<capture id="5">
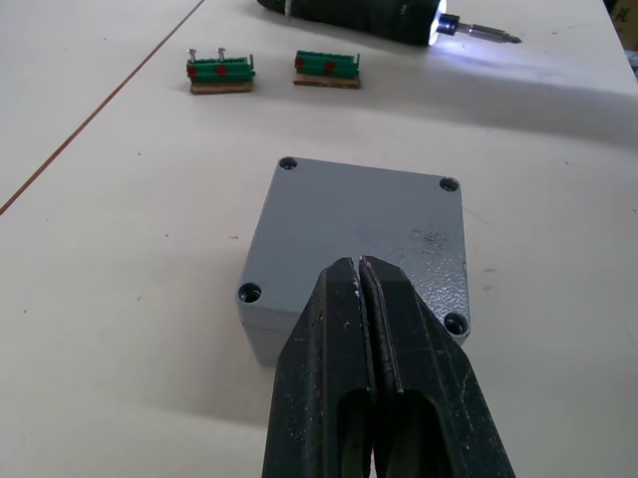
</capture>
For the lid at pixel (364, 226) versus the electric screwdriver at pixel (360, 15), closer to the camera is the lid.
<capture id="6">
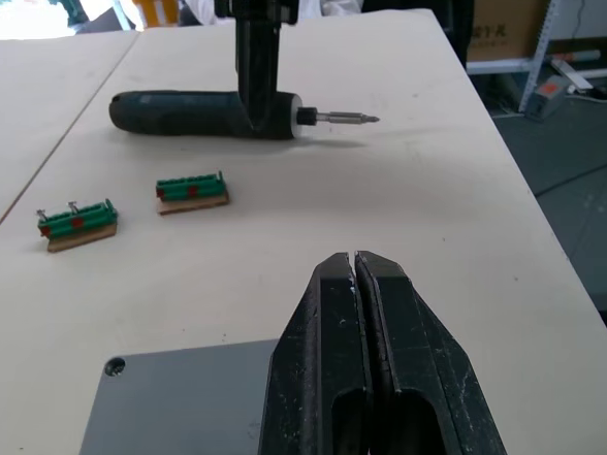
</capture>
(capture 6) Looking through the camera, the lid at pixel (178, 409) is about 136 mm away.
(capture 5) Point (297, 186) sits 154 mm from the camera.
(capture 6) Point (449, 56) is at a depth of 435 mm.
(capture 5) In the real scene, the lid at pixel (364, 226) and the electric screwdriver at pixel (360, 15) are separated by 250 mm, point to point.
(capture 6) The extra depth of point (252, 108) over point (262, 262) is 43 mm.
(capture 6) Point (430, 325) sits 66 mm from the camera.
